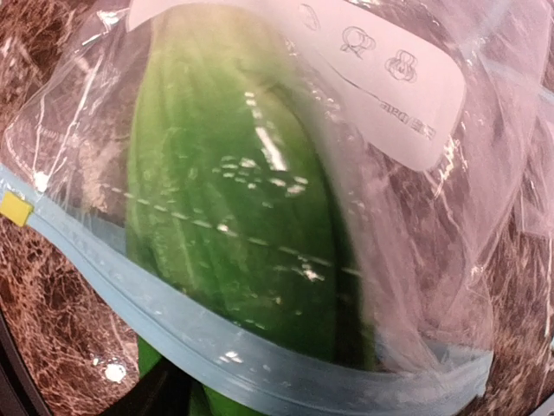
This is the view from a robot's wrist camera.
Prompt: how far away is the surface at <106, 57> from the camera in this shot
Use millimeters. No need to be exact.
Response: Estimated at 114 millimetres.

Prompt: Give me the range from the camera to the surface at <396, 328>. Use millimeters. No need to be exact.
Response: Depth: 127 millimetres.

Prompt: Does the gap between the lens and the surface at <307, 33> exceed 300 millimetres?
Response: Nope.

